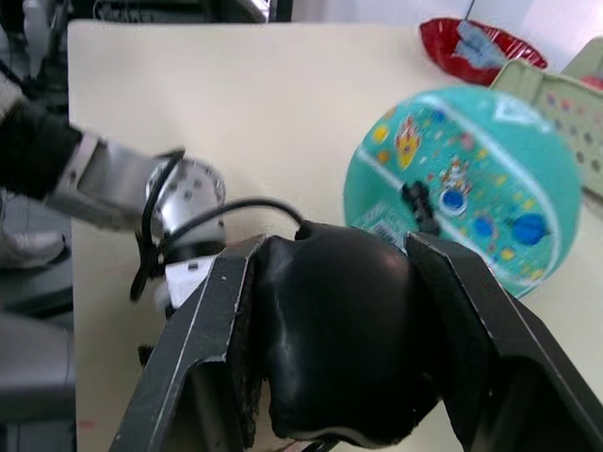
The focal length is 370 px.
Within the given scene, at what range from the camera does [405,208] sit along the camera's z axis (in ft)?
0.90

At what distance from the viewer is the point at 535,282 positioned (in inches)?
9.33

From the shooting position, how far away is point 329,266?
0.07 m

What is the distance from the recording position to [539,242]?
0.727 feet

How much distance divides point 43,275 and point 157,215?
1.00 m

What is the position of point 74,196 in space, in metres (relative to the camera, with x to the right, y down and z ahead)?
(-0.153, -0.018, 0.241)

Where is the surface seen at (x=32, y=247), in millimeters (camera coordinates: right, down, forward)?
(-760, 68, 1009)

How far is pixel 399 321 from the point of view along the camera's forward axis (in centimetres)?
7.1

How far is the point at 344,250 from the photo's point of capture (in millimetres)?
78

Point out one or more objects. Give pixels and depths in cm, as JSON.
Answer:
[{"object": "black T-handle", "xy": [334, 339], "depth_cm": 6.7}]

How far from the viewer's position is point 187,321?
0.06 meters

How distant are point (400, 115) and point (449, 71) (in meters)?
0.45

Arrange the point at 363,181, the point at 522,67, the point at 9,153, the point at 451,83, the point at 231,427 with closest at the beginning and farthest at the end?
the point at 231,427 < the point at 9,153 < the point at 363,181 < the point at 522,67 < the point at 451,83

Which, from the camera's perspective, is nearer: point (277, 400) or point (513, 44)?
point (277, 400)

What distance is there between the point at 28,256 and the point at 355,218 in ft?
3.54

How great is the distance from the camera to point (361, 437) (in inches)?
2.56

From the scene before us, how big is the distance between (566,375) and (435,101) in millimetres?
232

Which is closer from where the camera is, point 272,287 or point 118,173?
point 272,287
